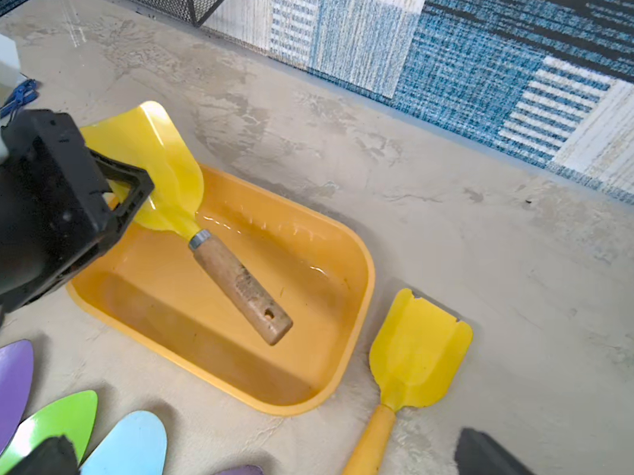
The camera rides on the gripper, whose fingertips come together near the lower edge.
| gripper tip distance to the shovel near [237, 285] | 19 centimetres |
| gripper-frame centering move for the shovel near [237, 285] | left: 2 centimetres; down: 7 centimetres |
